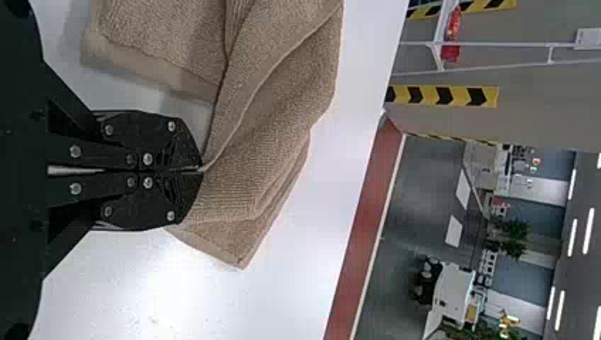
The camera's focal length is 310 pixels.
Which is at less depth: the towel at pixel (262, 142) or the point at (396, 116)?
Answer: towel at pixel (262, 142)
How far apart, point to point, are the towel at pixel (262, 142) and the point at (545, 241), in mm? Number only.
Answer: 14645
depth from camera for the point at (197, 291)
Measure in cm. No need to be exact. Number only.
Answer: 24
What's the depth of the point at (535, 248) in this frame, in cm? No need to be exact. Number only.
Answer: 1160
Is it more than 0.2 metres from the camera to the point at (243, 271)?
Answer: Yes
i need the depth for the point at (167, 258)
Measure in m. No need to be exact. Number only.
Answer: 0.22
